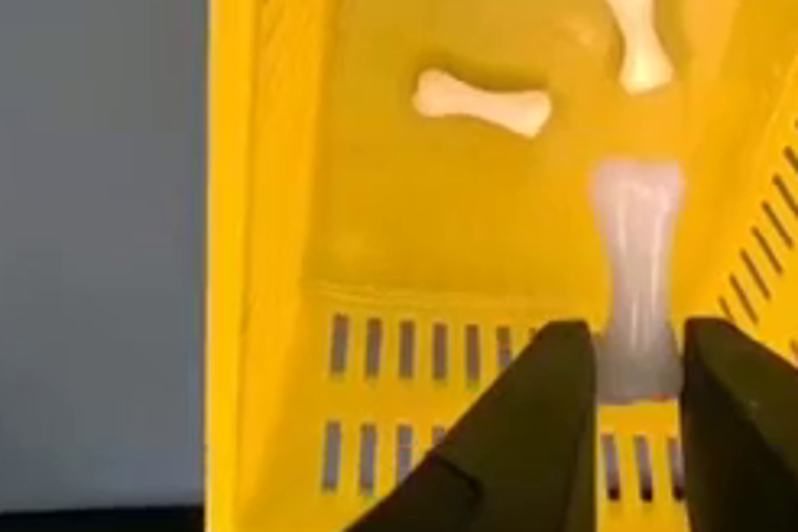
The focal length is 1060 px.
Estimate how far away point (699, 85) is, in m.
0.203
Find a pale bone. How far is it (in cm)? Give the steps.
Position in the image: (634, 280)
Endpoints: (637, 160), (637, 400)
Size in pixels = 400 − 160 = 240 px
Real size ≈ 2.5 cm
Distance from the camera = focal length × real size ÷ size in pixels = 1060 × 2.5 ÷ 240 = 11.0 cm
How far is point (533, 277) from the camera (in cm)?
23.3
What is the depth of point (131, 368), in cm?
24.5
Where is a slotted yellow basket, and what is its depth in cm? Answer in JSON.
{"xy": [647, 134], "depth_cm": 21.0}
